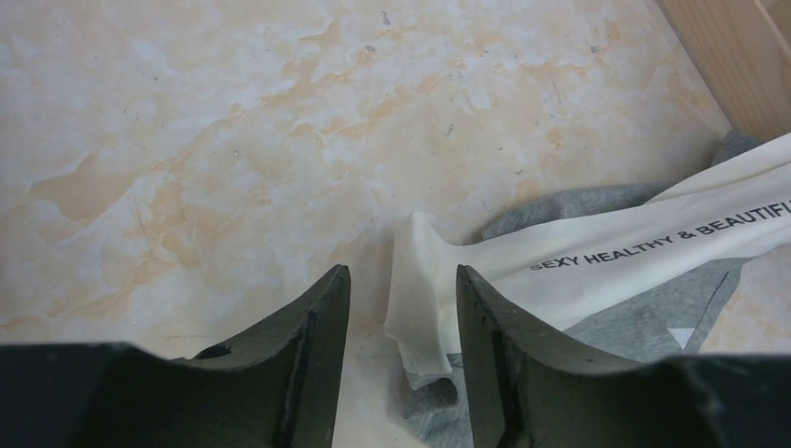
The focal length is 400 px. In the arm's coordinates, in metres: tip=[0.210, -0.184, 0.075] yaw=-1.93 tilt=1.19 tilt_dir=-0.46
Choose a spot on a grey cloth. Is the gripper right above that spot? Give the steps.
Grey cloth: pixel (630, 330)
Where the gripper would land: (389, 285)
Offset right in the picture ~ 0.152 m
Offset up in the picture ~ -0.016 m
Picture right, in the arm's axes = (cos(yaw), sin(yaw)) = (cos(-1.93), sin(-1.93)) = (-0.352, -0.936)
Picture up, in the arm's axes = (-sin(yaw), cos(yaw)) = (0.936, -0.352)
Move = offset right * picture right + offset up * picture up = 0.152 * (-0.352, -0.936) + (-0.016) * (0.936, -0.352) = (-0.068, -0.137) m
New position = tip + move = (0.210, -0.184) + (-0.068, -0.137) = (0.142, -0.321) m
Distance to move = sqrt((-0.068)**2 + (-0.137)**2) = 0.153 m
Lined up (within 0.02 m)? 0.153 >= 0.02, so no
